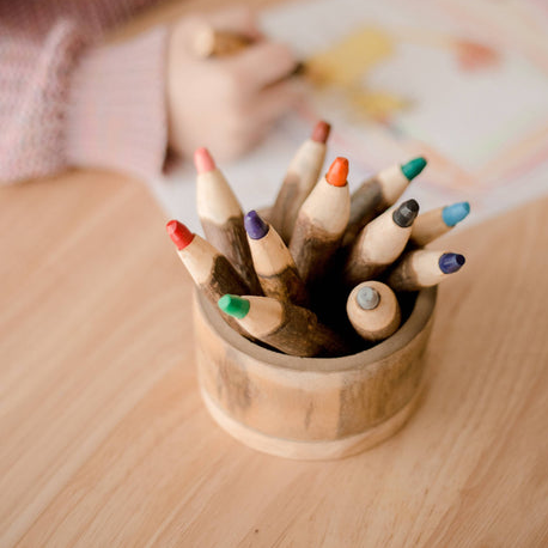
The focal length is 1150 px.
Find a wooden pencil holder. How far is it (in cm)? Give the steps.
Location: (311, 388)
Edges: (201, 390), (419, 385)
Size in the image = √((419 - 201)² + (390 - 385)²) = 218 px
True size ≈ 7.3 cm
Distance = focal length × true size / size in the image = 1150 × 7.3 / 218 = 38.5 cm
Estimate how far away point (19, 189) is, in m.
0.51
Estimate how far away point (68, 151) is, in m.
0.52
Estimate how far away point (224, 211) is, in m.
0.39
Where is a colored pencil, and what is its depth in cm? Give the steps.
Location: (223, 218)
Edges: (198, 150), (254, 292)
Size in the image = √((254 - 198)² + (292 - 150)²) = 153 px
True size ≈ 5.2 cm
Distance = focal length × true size / size in the image = 1150 × 5.2 / 153 = 39.1 cm
